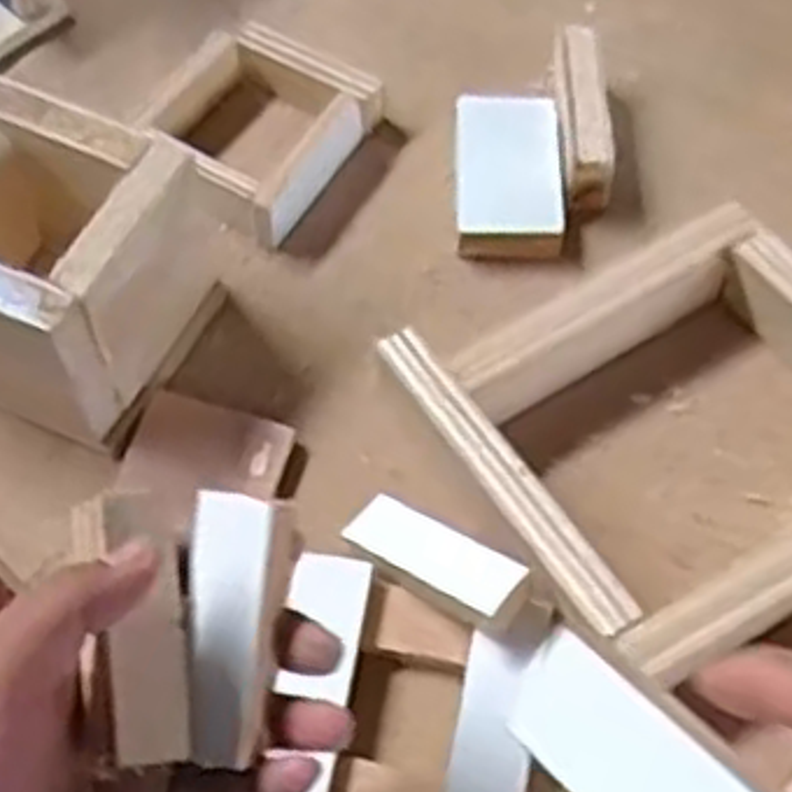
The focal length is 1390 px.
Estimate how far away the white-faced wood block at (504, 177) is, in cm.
59.3
